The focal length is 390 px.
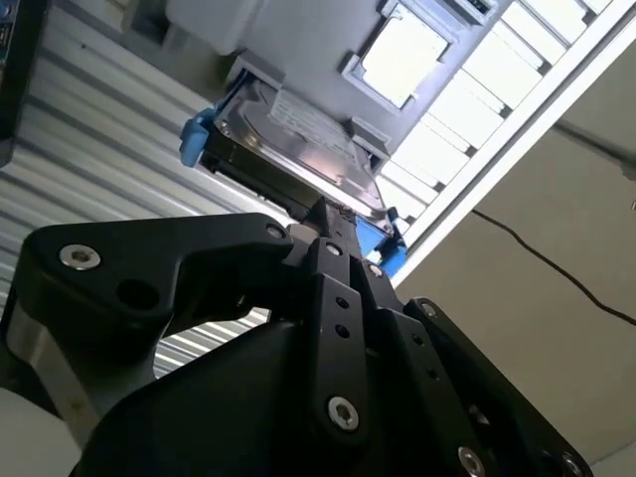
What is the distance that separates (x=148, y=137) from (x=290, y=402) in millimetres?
310

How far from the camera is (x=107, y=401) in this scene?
60mm

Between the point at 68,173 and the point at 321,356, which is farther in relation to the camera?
the point at 68,173

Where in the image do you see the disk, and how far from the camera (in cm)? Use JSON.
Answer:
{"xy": [299, 134], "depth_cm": 21.0}

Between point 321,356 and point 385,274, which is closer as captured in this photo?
point 321,356

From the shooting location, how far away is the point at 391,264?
19.3 centimetres

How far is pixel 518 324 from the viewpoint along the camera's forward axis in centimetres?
155.7

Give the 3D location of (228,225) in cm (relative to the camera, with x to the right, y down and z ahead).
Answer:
(-2.3, -0.4, 10.0)

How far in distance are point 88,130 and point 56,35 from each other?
69mm

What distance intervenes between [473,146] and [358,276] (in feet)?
0.862

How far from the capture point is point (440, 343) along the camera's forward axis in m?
0.104

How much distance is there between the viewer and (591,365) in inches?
66.01

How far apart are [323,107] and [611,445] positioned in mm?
2599

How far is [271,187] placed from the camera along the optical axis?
182 millimetres

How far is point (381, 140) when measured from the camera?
31.4 cm

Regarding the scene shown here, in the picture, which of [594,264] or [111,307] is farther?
[594,264]

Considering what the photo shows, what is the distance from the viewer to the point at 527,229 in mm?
1184

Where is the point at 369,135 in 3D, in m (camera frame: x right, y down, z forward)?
(0.040, -0.083, 0.307)
